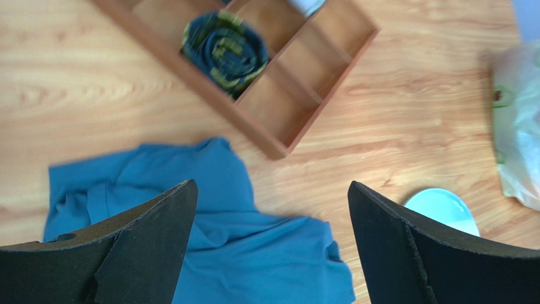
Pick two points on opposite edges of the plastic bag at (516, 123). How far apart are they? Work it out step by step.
Actual span ≈ 29.8 cm
Opposite edges: (516, 47), (516, 197)
Span in pixels = 197 − 47 = 150 px
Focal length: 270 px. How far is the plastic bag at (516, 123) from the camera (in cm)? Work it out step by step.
Distance = focal length × actual span / span in pixels = 270 × 29.8 / 150 = 53.6 cm
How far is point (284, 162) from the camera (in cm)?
38.1
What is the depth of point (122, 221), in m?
0.09
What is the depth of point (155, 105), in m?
0.33
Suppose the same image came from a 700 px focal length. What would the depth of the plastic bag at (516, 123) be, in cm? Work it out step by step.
Distance = focal length × actual span / span in pixels = 700 × 29.8 / 150 = 139.1 cm
